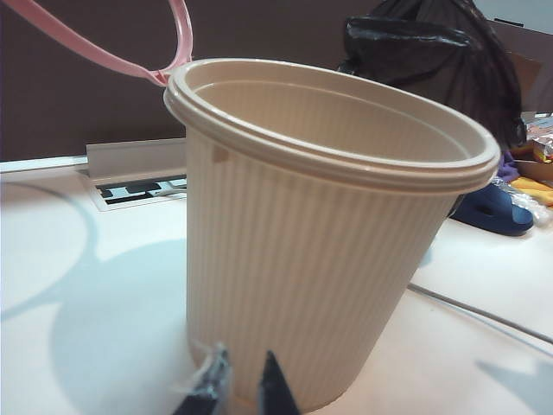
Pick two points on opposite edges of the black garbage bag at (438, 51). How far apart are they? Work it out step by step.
Physical size ≈ 23.0 cm
Opposite edges: (365, 16), (520, 90)
Size in pixels = √((520 − 365)² + (90 − 16)²) = 172 px
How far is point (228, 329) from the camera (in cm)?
31.5
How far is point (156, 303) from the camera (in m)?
0.44
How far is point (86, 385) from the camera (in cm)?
34.1
